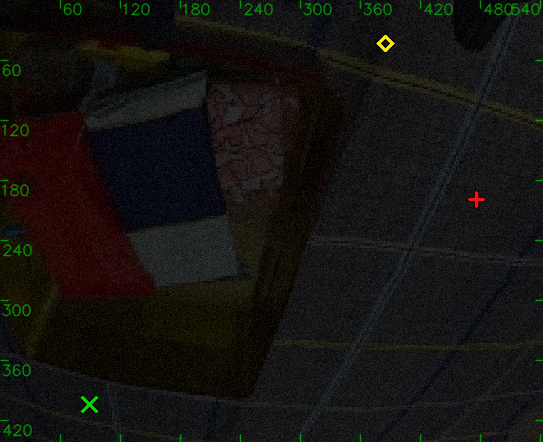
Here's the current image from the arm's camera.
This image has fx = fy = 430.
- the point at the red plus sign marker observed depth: 26 centimeters
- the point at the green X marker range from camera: 40 centimeters
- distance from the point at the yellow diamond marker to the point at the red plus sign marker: 13 centimeters
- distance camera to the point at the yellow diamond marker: 19 centimeters
